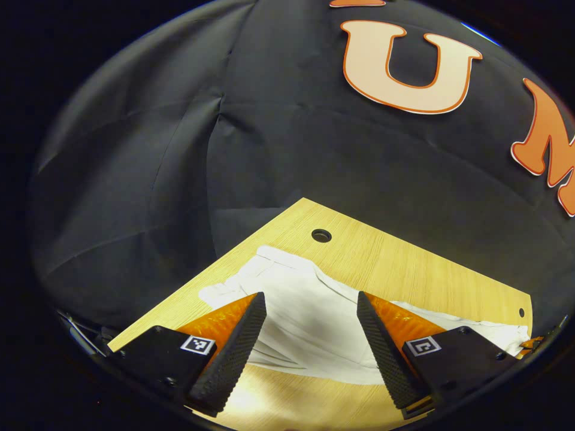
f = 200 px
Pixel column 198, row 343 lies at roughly 65 mm from the camera.
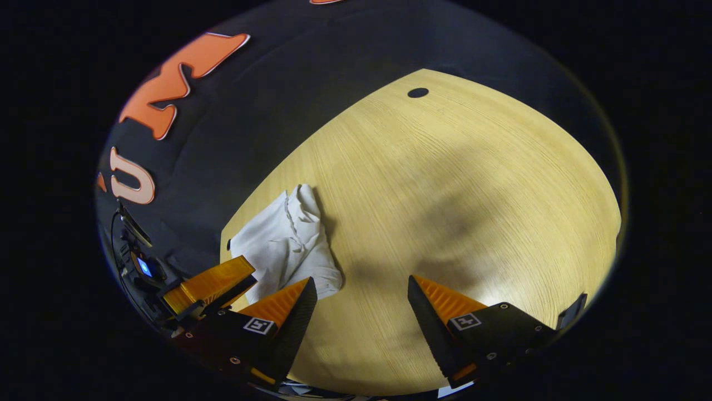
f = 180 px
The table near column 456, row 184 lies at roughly 212 mm from the camera.
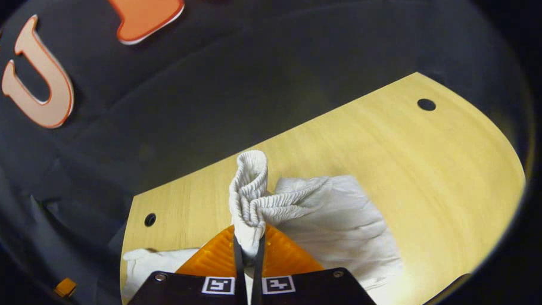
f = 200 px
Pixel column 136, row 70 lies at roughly 296 mm from the camera.
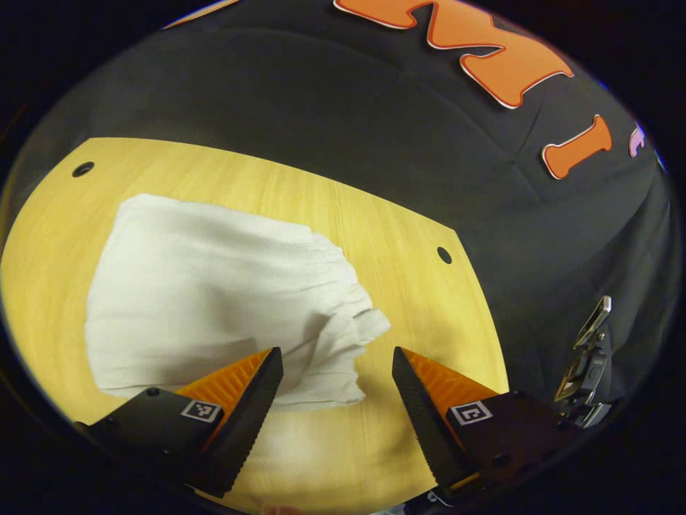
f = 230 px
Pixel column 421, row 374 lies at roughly 114 mm from the camera.
